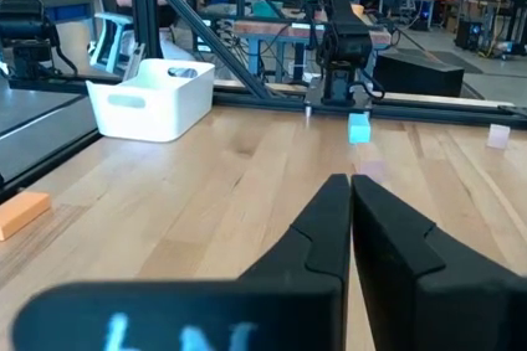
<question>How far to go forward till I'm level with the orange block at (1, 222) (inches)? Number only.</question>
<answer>8.5</answer>
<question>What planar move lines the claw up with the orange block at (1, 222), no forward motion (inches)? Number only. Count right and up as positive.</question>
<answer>(-11.9, -6.0)</answer>
